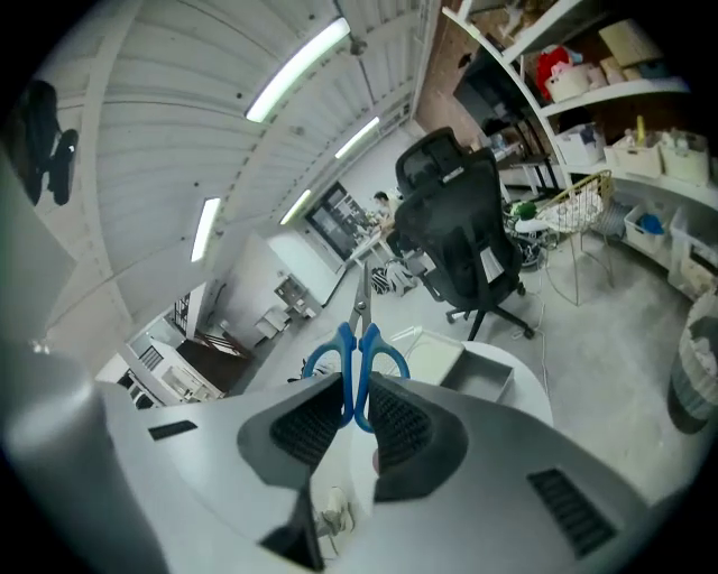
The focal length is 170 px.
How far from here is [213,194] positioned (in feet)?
5.737

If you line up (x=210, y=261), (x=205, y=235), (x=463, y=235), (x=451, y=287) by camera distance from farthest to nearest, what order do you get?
(x=210, y=261), (x=205, y=235), (x=451, y=287), (x=463, y=235)

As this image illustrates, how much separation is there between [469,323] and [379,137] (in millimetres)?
4967

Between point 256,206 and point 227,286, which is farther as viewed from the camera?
point 227,286

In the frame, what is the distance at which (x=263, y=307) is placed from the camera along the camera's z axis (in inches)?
172.71

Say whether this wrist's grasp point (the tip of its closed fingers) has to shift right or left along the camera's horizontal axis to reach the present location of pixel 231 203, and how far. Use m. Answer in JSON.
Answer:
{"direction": "left", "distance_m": 2.022}

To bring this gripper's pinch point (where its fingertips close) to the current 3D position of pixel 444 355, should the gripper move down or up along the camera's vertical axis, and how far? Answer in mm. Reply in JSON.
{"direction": "down", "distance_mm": 102}

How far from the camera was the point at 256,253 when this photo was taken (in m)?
3.795

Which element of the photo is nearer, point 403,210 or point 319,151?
point 403,210

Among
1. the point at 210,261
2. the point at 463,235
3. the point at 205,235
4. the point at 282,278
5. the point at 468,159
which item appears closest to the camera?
the point at 468,159

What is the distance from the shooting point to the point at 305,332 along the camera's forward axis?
3.740 m

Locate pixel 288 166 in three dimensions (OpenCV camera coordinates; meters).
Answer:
(-1.311, -2.368, 2.688)

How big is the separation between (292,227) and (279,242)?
93.4cm

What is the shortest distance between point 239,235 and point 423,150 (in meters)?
4.077

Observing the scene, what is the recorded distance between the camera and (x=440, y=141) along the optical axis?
0.429 m

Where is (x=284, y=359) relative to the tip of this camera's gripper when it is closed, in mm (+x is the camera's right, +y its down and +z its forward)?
(-1544, 1422, 3187)

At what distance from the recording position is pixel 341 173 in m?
4.268

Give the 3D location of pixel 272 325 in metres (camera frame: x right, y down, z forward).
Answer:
(-2.451, 1.026, 4.514)

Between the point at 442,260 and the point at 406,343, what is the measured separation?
3.128 feet

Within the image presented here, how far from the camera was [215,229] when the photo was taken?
7.496 ft

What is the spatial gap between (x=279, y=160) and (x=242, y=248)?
244.6cm

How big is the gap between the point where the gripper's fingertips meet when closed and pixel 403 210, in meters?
0.611

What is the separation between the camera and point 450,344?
1.200ft

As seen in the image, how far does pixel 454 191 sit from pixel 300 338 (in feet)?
12.707

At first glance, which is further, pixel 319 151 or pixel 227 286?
pixel 227 286

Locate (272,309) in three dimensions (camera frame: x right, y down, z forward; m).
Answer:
(-2.357, 0.553, 4.374)

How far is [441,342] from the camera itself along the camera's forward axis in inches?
15.37
